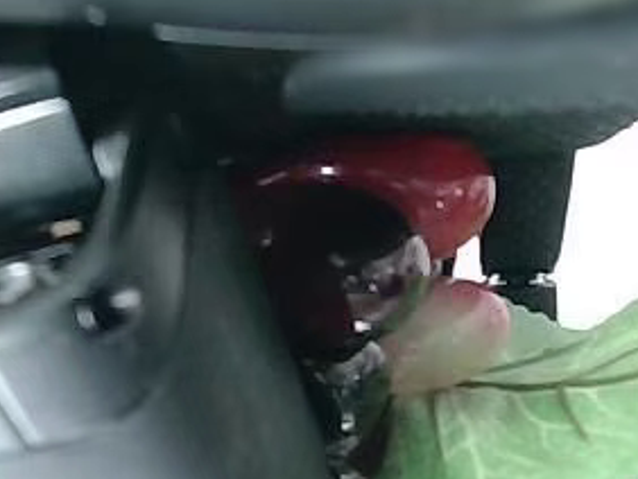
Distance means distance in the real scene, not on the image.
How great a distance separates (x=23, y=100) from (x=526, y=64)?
0.042 metres

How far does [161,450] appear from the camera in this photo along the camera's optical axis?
58 mm

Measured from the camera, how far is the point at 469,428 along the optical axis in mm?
109

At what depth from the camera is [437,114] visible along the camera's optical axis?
0.257 feet

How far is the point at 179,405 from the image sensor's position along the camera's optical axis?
5.9 centimetres

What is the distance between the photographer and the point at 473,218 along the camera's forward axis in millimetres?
93

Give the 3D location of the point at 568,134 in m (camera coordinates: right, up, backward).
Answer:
(0.030, 0.012, -0.086)

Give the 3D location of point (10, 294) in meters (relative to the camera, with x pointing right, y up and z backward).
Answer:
(-0.025, -0.005, -0.056)

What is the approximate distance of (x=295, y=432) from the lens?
78 mm

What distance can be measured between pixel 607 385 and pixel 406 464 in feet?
0.118

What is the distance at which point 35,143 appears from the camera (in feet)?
0.192

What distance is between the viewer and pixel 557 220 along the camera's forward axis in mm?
164

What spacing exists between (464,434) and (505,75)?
0.065 metres

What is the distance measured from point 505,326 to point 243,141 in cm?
6.2

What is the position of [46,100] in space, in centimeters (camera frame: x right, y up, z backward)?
(-2.2, 1.1, -5.8)

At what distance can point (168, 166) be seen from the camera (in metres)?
0.064

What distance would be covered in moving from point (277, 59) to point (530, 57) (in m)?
0.022
